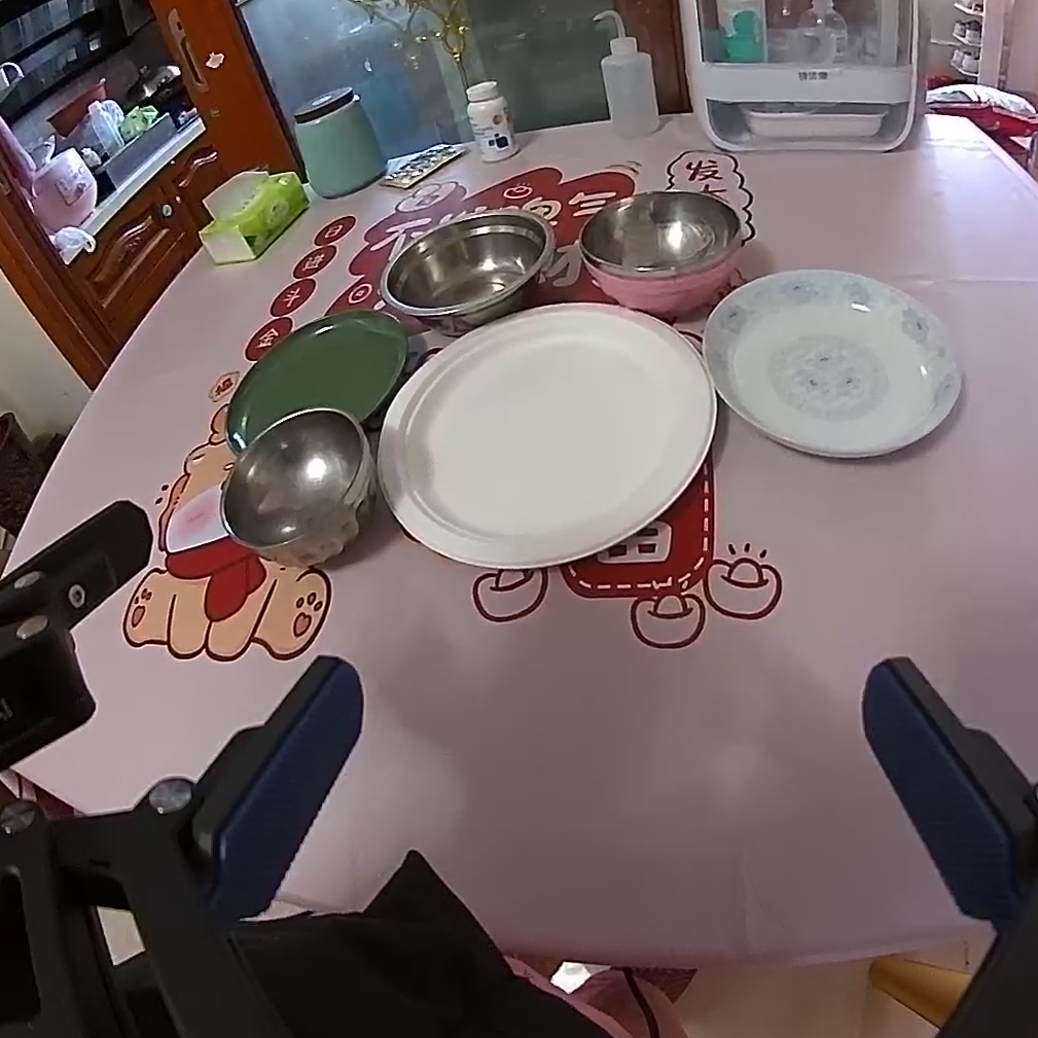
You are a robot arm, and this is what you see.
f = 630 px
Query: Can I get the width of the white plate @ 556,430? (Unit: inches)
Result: It measures about 8.8 in.
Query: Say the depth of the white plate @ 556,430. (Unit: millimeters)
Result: 423 mm or so.
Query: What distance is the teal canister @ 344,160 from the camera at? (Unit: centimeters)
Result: Looks like 70.7 cm.
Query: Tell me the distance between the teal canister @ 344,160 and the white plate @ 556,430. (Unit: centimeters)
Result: Straight line: 58.3 cm.
